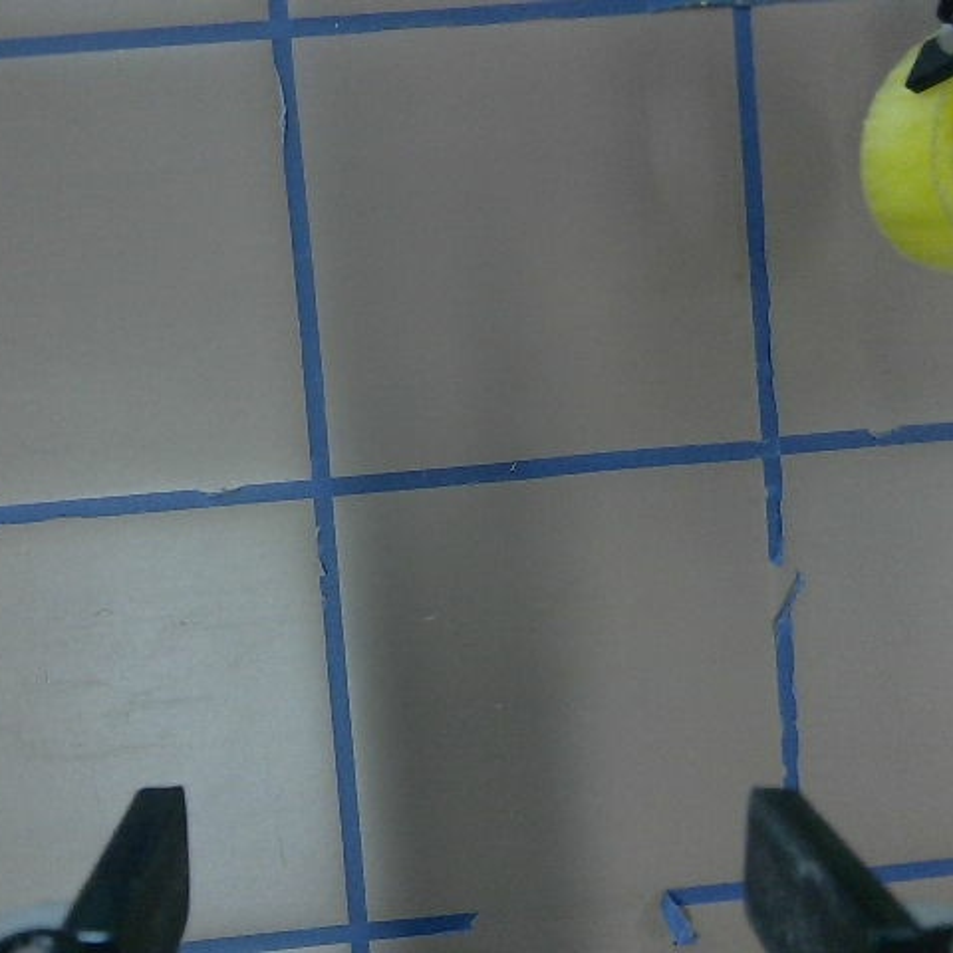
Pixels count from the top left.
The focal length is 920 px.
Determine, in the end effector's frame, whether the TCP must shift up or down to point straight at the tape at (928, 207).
up
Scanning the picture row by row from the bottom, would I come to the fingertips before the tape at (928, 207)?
yes
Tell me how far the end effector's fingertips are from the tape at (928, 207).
roughly 34.3 centimeters
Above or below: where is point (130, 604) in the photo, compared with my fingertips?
above
